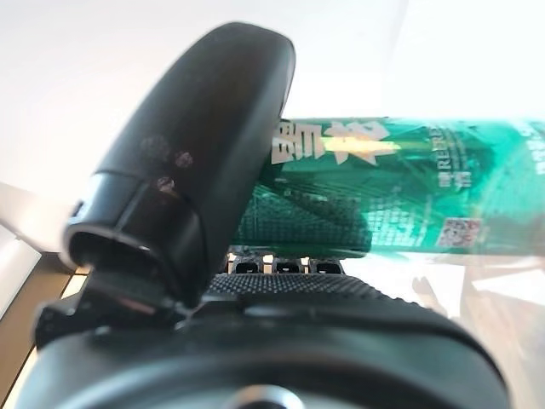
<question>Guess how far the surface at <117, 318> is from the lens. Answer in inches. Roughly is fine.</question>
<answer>2 inches</answer>
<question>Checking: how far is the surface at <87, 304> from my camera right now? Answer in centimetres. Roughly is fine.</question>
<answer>5 centimetres</answer>
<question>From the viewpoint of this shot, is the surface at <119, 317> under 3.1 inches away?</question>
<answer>yes</answer>
